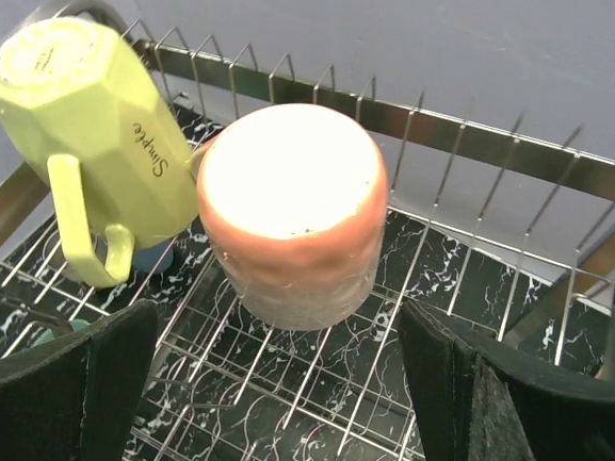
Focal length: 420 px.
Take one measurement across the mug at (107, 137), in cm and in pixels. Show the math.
True size ≈ 7.2 cm
Edge pixels: (37, 172), (168, 108)
Size in the image = √((168 - 37)² + (172 - 108)²) = 146 px
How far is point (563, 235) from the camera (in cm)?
53.2
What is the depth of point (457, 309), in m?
0.580
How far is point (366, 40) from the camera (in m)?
0.492
